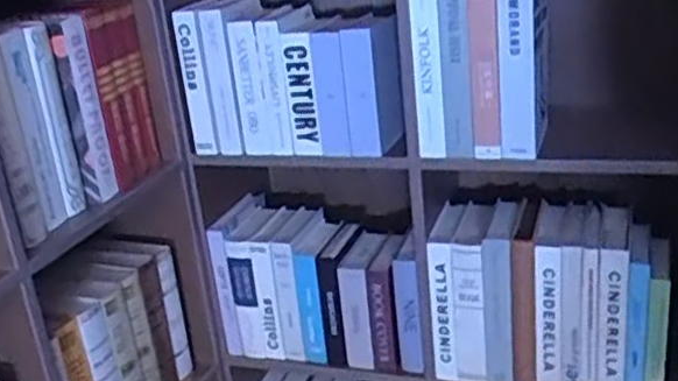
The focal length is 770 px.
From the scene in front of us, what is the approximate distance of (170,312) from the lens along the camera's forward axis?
1307mm

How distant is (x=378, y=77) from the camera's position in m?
1.143

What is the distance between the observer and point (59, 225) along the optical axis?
1061 millimetres

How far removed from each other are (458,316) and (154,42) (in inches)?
25.62

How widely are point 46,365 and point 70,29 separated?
1.494 ft

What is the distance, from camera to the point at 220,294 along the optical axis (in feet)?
4.530

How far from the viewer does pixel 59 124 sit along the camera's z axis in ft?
3.436

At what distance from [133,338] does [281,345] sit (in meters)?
0.294

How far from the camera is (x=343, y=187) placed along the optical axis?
1569 millimetres

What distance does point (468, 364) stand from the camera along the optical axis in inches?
50.42

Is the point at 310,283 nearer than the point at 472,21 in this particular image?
No

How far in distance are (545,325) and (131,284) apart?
0.652 meters

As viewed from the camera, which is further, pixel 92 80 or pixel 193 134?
pixel 193 134

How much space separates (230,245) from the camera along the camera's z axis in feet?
4.430

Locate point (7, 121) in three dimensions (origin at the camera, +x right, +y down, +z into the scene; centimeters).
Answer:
(-41.0, -8.5, 94.8)

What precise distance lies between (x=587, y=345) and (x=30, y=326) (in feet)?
2.685

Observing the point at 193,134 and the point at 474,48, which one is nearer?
the point at 474,48

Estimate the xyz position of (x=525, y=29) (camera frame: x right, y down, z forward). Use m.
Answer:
(0.253, -0.218, 1.042)

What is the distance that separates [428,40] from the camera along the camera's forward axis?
1087 mm

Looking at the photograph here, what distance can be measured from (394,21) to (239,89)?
267mm

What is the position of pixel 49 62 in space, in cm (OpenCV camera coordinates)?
(-38.5, -17.0, 101.9)

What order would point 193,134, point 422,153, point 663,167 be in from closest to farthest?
1. point 663,167
2. point 422,153
3. point 193,134

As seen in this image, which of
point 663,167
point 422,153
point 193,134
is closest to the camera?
point 663,167
